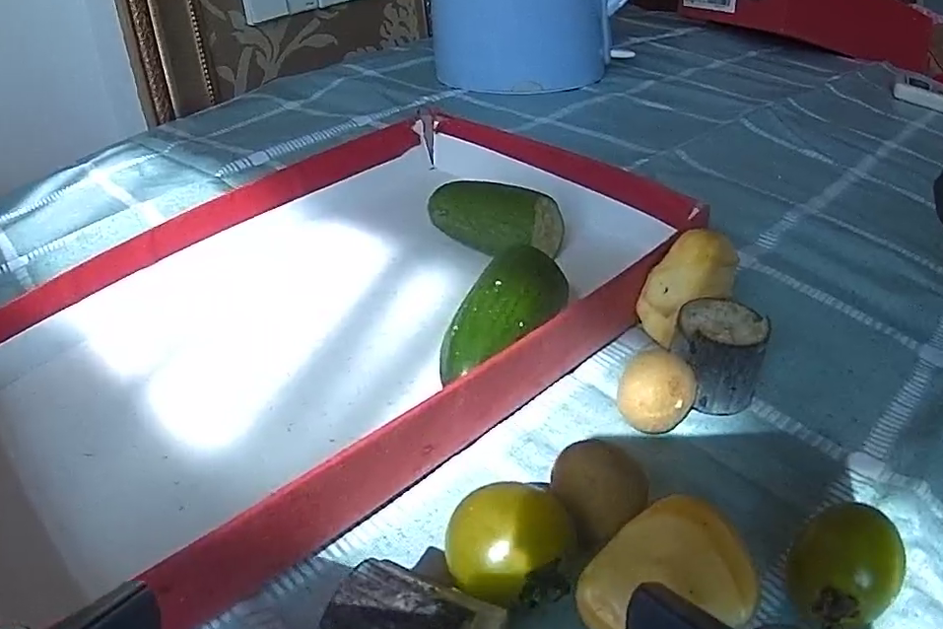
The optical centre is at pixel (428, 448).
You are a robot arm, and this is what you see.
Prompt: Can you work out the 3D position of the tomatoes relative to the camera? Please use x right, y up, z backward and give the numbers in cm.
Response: 2.9, -3.4, -18.1

